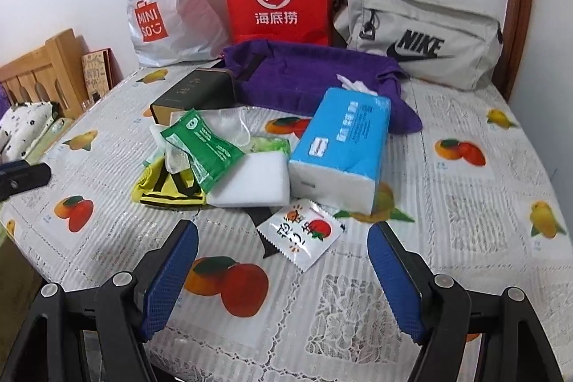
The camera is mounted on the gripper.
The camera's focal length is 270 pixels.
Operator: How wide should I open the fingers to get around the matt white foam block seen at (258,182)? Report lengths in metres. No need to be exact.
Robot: Approx. 0.07 metres.
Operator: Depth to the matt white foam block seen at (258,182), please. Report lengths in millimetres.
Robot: Approx. 255 millimetres.
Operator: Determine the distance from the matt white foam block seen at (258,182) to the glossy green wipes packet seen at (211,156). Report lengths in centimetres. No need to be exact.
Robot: Approx. 6 centimetres.
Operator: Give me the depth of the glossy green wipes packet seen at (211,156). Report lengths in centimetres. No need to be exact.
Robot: Approx. 27 centimetres.
